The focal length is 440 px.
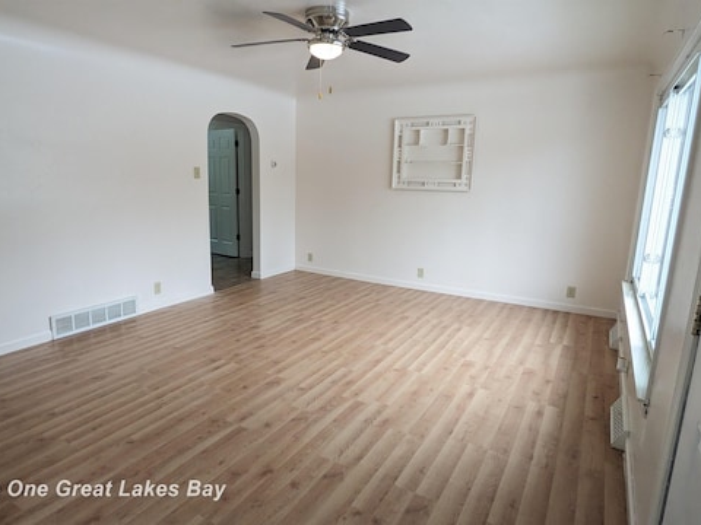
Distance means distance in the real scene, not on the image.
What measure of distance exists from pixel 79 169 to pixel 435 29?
9.79ft

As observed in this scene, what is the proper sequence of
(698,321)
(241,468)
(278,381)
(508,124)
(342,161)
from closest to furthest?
1. (698,321)
2. (241,468)
3. (278,381)
4. (508,124)
5. (342,161)

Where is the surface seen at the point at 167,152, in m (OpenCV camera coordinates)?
(-1.80, -1.08, 4.19)

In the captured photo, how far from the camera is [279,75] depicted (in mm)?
4540

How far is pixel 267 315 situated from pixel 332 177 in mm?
2326

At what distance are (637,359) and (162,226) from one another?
3938mm

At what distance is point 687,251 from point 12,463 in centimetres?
288

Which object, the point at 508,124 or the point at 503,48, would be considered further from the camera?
the point at 508,124

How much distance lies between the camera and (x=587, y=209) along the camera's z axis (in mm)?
4456

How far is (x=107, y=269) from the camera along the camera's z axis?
150 inches

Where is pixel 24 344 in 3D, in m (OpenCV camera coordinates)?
(-2.52, 0.64, 3.24)

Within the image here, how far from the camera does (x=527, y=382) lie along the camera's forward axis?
3034mm

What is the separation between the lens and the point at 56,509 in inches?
67.0

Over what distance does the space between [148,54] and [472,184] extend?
3.44 m

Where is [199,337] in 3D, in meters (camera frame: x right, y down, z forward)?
(-1.27, 0.63, 3.60)

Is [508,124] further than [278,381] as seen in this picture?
Yes

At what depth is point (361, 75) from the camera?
4.52 m

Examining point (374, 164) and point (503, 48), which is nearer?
point (503, 48)

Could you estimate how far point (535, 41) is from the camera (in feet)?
11.2

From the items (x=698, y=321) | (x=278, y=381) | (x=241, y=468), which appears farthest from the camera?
(x=278, y=381)

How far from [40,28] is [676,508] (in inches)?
166

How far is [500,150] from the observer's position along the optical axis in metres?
4.74

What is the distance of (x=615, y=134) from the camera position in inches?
167
